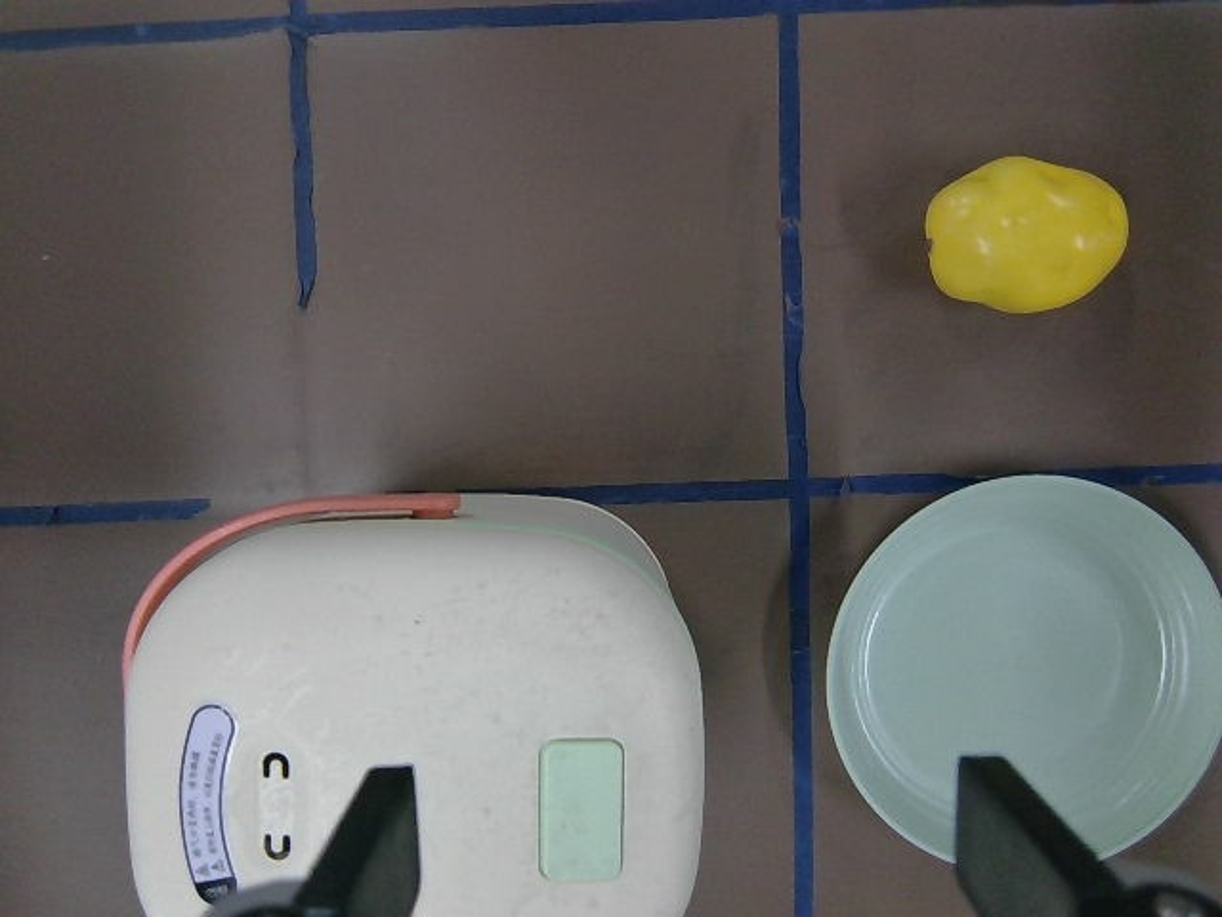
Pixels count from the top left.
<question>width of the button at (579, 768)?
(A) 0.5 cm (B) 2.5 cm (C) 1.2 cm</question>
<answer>(B) 2.5 cm</answer>
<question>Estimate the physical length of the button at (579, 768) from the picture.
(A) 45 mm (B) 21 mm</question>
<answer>(A) 45 mm</answer>
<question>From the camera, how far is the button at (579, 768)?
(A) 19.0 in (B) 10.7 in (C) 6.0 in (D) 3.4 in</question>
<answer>(B) 10.7 in</answer>
